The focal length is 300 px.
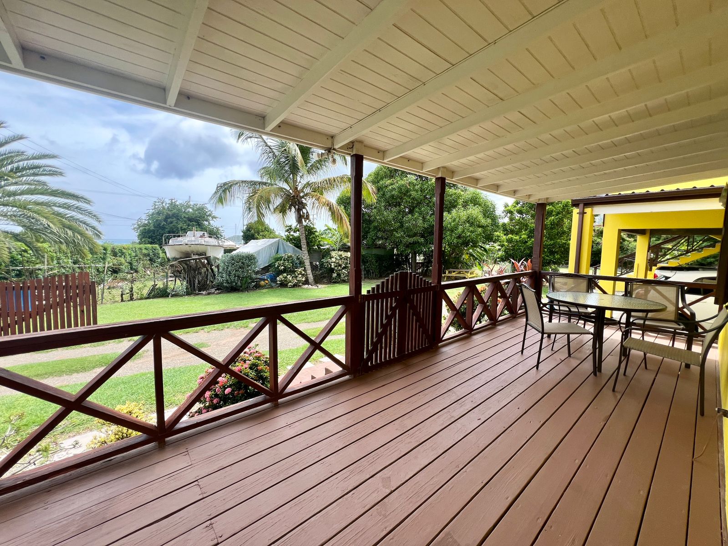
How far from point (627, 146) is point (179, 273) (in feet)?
41.0

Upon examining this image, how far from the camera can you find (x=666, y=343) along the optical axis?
415 cm

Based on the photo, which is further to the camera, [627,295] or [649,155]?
[627,295]

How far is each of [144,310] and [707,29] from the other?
34.4 feet

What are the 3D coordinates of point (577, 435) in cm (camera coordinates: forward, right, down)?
(207, 148, 113)

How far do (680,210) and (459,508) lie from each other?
24.9 feet

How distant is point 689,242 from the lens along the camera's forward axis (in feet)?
43.1

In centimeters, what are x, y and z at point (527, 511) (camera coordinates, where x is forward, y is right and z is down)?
(146, 80, 117)

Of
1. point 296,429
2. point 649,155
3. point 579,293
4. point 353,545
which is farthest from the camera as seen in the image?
point 579,293

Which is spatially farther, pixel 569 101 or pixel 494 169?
pixel 494 169

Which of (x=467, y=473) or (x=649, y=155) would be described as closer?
(x=467, y=473)

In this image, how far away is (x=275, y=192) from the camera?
1044 centimetres

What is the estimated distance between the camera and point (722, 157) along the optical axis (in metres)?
3.11

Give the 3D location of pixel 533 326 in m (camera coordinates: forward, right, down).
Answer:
(3.42, 1.95, 0.61)

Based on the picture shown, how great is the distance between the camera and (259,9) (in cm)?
129

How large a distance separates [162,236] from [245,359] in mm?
18418

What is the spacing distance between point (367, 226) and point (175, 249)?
8061mm

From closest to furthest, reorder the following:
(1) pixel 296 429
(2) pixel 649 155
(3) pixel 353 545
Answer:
(3) pixel 353 545 < (1) pixel 296 429 < (2) pixel 649 155

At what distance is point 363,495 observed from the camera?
1543 mm

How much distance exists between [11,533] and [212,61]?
2.44 meters

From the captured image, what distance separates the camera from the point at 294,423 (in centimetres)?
220

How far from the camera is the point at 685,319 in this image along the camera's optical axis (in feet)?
13.2

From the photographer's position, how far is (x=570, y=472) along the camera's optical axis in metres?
1.72
